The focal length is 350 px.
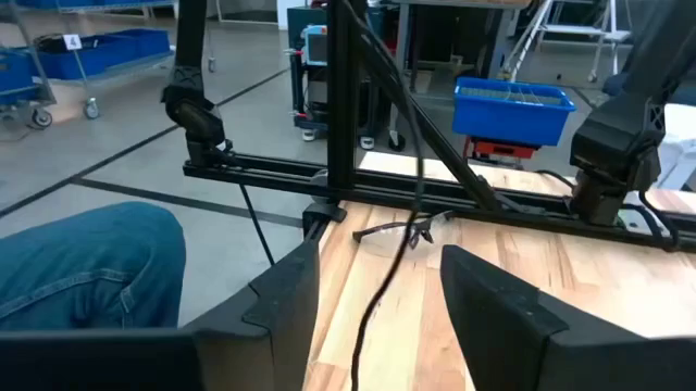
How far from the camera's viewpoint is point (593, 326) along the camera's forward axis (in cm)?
6.1

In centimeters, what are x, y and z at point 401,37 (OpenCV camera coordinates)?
(32.2, -98.7, 215.8)

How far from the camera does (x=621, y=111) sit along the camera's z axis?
413mm

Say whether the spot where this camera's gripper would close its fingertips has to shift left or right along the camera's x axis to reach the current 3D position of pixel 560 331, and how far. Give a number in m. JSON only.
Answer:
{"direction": "right", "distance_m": 0.025}

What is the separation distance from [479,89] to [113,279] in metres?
1.867

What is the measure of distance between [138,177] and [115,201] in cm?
26.2

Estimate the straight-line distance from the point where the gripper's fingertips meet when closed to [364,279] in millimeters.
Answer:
306

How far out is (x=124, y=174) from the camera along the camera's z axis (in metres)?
2.089

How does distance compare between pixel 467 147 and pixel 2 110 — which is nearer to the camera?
pixel 467 147

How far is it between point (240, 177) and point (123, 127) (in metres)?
2.701

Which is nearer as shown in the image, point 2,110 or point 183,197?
point 183,197

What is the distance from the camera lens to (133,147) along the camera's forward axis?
7.922 ft

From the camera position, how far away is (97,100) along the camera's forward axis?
10.640 ft

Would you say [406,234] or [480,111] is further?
[480,111]

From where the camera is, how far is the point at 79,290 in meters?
0.470

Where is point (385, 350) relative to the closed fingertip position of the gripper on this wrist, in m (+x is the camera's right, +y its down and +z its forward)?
(0.023, 0.125, 0.220)

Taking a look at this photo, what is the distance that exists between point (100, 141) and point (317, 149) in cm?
155.9

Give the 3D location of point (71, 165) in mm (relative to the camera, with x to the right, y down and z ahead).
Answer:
(-1731, -200, 2168)

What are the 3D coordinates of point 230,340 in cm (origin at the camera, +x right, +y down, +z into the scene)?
(-1.5, 1.7, 4.3)

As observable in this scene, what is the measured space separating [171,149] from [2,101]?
1.287 metres

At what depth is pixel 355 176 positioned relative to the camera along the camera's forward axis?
578mm

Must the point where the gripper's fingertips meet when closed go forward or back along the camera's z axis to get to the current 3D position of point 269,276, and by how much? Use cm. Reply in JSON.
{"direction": "back", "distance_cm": 3.0}

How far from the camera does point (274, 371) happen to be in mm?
61

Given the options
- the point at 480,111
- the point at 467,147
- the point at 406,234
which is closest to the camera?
the point at 406,234

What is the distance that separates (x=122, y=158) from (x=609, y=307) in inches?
103.30

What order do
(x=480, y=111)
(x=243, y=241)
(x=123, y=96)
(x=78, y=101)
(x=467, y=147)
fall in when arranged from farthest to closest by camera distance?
1. (x=123, y=96)
2. (x=78, y=101)
3. (x=467, y=147)
4. (x=480, y=111)
5. (x=243, y=241)

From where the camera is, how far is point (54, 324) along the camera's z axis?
0.459 m
